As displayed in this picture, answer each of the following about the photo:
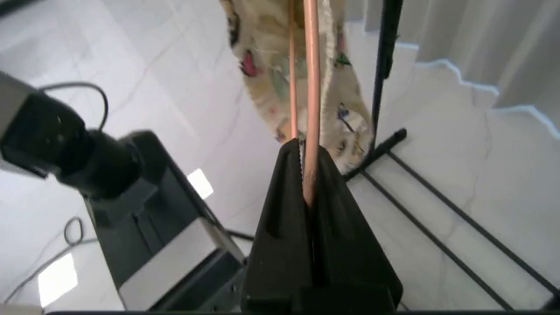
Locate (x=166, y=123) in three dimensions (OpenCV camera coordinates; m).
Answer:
(-0.596, -0.185, 1.511)

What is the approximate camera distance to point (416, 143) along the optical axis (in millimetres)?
1186

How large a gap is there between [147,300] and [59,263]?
1.206 m

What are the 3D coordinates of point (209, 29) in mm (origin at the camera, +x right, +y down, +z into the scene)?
(-460, -874, 1897)

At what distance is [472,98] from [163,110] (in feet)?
5.077

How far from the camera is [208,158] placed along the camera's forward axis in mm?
1338

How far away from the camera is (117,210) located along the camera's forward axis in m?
0.405

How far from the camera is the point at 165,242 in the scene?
1.207 ft

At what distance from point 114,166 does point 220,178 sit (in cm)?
88.3

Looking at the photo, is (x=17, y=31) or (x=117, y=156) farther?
(x=17, y=31)

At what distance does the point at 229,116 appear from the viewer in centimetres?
145.2

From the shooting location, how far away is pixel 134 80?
5.788 feet

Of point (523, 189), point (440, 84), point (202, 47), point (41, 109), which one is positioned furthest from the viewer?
point (202, 47)

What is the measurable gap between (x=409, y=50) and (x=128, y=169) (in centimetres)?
149.2

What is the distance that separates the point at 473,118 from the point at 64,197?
194.4cm

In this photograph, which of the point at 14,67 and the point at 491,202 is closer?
the point at 491,202

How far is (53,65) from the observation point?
2065 millimetres

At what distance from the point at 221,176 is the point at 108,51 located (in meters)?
1.479

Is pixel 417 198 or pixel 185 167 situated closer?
pixel 417 198

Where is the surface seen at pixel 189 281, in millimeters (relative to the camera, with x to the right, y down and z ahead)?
(-107, 150, 340)

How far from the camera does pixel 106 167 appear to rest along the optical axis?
379 mm

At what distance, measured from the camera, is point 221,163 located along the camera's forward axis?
1.311m

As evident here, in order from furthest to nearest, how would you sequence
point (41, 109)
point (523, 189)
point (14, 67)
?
point (14, 67) → point (523, 189) → point (41, 109)
